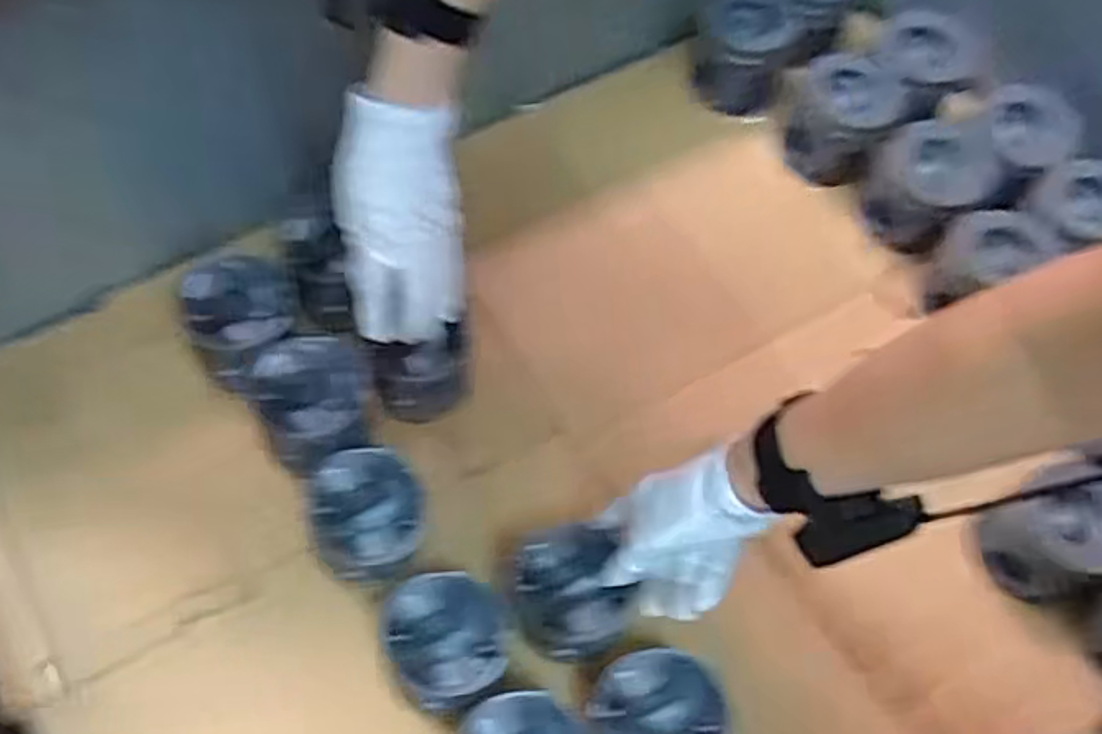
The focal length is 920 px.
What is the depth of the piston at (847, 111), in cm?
86.6
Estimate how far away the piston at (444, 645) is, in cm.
66.8
